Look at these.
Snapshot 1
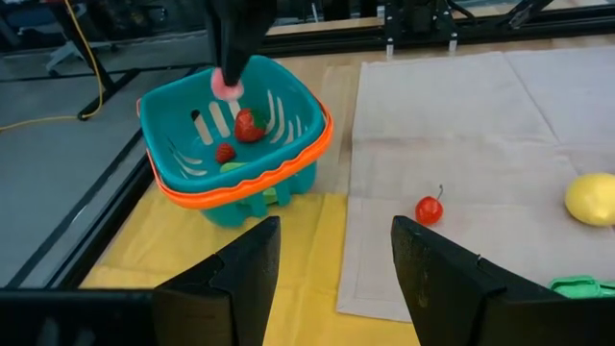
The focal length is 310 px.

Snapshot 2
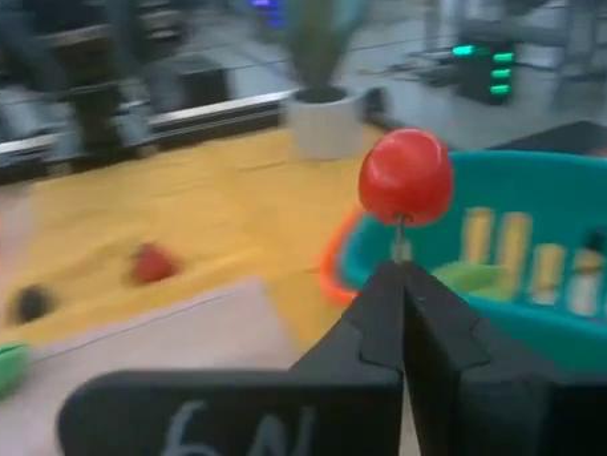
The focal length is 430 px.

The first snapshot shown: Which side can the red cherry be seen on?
right

